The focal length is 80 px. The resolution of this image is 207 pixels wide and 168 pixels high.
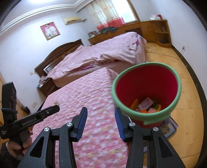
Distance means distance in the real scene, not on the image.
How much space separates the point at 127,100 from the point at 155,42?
2671 mm

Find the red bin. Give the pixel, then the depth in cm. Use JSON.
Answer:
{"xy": [146, 82], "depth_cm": 34.1}

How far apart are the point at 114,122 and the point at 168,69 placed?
0.875 ft

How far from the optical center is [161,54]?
130.0 cm

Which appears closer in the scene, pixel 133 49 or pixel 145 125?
pixel 145 125

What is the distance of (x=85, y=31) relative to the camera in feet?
9.723

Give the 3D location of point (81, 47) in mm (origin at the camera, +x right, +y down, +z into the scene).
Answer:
(-715, -1481, 2552)

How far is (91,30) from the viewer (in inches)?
119.32

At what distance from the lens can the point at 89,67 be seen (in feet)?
3.117

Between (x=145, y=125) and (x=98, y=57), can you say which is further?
(x=98, y=57)

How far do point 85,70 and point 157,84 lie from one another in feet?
2.786

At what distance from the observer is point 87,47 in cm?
230.9

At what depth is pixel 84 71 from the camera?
100.0 centimetres

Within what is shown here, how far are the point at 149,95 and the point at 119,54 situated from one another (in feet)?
1.475

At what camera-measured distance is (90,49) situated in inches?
70.03

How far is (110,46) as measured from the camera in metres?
1.140

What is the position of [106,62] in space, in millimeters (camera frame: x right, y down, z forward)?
(44, -275, 801)

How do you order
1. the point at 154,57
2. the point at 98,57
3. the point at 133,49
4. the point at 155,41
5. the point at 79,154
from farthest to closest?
the point at 155,41, the point at 154,57, the point at 98,57, the point at 133,49, the point at 79,154
